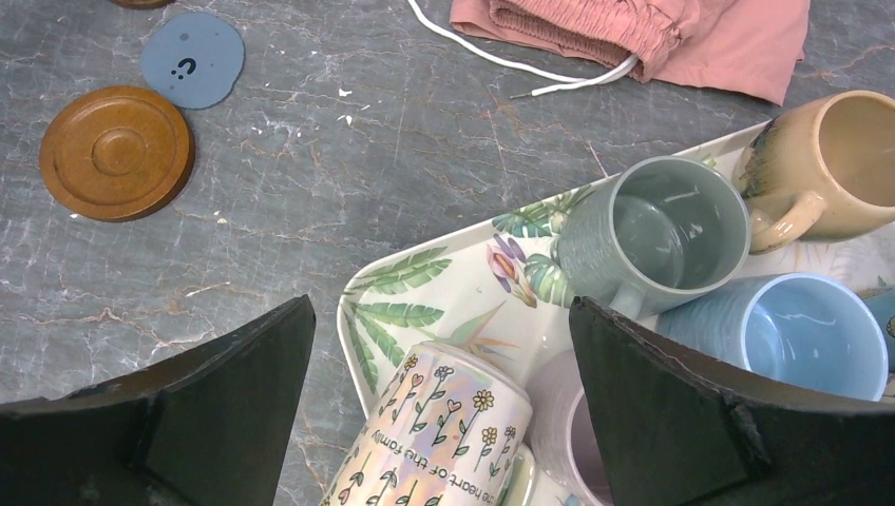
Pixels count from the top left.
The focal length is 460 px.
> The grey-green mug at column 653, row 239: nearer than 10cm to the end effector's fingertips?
Nope.
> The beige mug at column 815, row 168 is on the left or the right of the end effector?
Right.
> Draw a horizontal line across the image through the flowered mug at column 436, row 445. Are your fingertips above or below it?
Above.
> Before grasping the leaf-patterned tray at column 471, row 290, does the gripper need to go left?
Nope.
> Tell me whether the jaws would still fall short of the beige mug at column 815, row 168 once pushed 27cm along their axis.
Nope.
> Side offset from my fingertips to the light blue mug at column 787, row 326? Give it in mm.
251mm to the right.
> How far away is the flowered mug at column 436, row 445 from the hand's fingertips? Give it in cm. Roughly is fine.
12cm.
